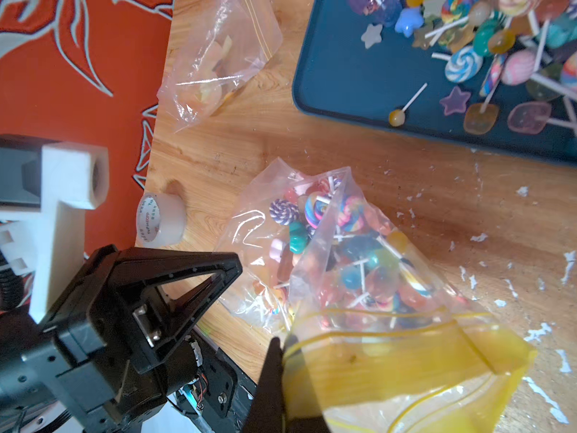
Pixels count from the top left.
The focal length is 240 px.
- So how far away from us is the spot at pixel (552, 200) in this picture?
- 18.4 cm, roughly.
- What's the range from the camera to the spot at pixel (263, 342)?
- I'd say 34.1 cm.
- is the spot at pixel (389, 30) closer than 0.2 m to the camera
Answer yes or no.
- no
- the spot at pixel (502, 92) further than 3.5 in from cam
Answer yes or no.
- yes
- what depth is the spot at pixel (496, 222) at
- I'd estimate 20.2 cm.
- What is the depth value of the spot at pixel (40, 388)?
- The depth is 14.5 cm.
